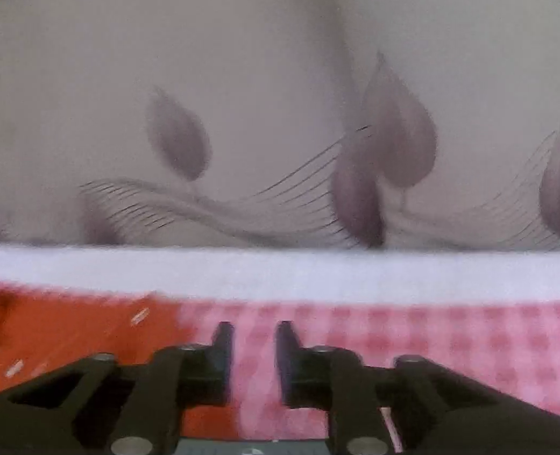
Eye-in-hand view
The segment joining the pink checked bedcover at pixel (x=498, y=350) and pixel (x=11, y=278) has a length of 48.9 cm.
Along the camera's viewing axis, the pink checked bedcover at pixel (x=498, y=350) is 19.4 cm out.
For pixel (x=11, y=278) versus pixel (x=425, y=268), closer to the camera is pixel (x=425, y=268).
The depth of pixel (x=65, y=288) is 36.2 cm.
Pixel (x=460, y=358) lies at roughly 19.9 cm from the camera.
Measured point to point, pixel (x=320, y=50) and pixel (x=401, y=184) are 10.1 cm apart.
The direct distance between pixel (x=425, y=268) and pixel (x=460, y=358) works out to 8.2 cm.
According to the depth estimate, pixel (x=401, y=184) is 25.7 cm from the camera.
